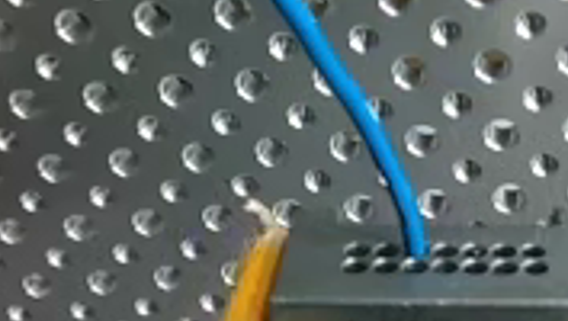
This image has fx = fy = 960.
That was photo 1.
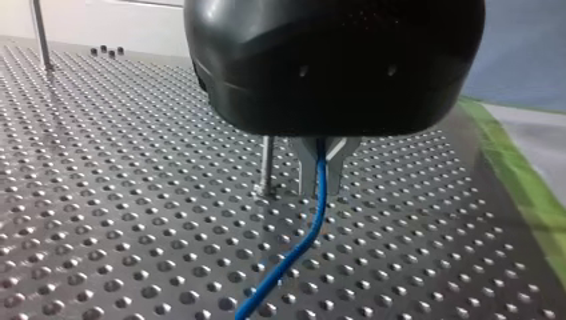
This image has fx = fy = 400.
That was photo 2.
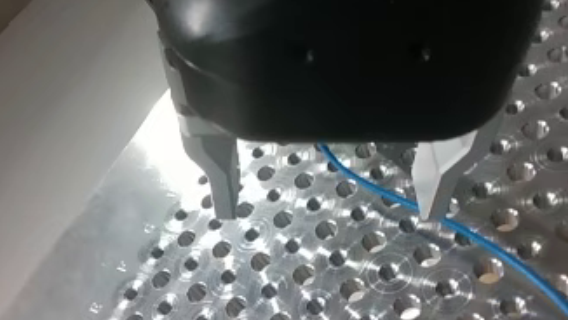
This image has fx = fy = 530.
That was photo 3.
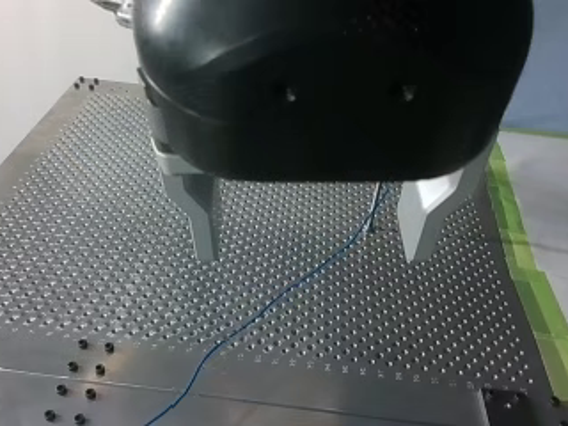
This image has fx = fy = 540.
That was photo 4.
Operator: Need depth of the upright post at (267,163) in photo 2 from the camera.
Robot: 30.0 cm
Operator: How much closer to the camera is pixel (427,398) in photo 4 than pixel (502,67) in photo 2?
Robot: 21.9 cm
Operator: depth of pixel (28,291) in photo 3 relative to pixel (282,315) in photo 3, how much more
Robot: 5.5 cm
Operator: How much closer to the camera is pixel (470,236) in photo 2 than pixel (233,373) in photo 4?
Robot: 30.5 cm
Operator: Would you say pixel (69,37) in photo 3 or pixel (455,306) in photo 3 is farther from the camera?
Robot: pixel (69,37) in photo 3
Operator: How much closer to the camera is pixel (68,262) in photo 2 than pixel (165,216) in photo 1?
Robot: 5.2 cm
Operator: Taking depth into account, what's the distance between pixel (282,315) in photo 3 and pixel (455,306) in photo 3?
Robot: 5.9 cm
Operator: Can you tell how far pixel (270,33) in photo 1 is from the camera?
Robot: 23.6 cm
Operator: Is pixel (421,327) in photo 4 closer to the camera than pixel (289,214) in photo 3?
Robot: no
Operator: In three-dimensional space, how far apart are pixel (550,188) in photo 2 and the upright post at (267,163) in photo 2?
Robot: 26.2 cm
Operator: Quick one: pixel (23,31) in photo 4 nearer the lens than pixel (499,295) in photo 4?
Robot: no
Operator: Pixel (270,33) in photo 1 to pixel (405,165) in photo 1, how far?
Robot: 4.9 cm
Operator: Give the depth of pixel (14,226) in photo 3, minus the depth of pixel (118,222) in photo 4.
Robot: 65.7 cm
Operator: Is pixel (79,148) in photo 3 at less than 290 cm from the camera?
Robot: yes
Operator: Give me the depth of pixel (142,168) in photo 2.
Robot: 32.5 cm
